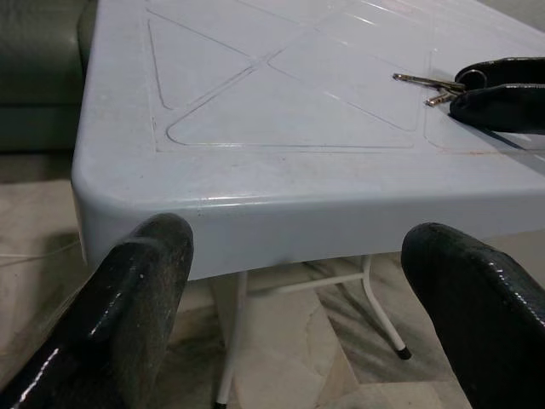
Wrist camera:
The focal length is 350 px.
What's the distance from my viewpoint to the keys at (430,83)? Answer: The keys at (430,83) sits about 28.6 cm away.
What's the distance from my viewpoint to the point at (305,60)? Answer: The point at (305,60) sits about 26.7 cm away.
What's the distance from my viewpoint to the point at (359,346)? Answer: The point at (359,346) sits about 94.1 cm away.
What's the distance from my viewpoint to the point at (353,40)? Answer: The point at (353,40) sits about 34.0 cm away.
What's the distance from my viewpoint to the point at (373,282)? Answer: The point at (373,282) sits about 110.0 cm away.
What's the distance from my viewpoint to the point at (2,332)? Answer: The point at (2,332) sits about 79.6 cm away.
